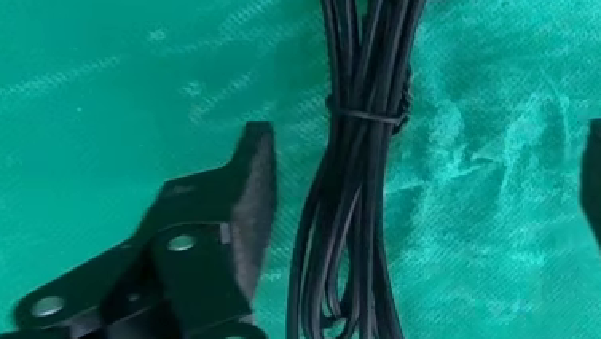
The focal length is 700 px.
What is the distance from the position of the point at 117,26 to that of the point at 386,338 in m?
0.102

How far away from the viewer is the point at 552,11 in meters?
0.175

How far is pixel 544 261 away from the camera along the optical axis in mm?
191

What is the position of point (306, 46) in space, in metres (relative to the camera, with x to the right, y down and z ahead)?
(0.002, -0.031, 0.173)

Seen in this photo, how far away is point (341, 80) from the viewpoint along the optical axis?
166mm

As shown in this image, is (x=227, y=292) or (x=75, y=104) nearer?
(x=227, y=292)

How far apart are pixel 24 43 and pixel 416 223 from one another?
106mm

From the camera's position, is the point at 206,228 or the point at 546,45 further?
the point at 546,45

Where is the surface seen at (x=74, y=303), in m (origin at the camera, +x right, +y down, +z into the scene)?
(-0.032, 0.019, 0.105)

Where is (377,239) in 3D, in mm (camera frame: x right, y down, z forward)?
(19, 17, 173)

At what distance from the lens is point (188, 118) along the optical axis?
175 mm

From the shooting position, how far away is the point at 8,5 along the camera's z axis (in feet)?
0.547

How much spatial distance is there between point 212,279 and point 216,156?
76 millimetres

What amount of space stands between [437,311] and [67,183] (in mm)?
102

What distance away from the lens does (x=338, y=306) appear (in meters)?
0.182

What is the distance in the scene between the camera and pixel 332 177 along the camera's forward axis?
0.558 feet

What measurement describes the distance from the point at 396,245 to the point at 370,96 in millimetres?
46

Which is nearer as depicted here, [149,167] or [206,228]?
[206,228]

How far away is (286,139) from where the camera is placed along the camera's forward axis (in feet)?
0.585

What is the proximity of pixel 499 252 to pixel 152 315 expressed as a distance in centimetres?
11.1

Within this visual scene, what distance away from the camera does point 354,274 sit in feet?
0.578
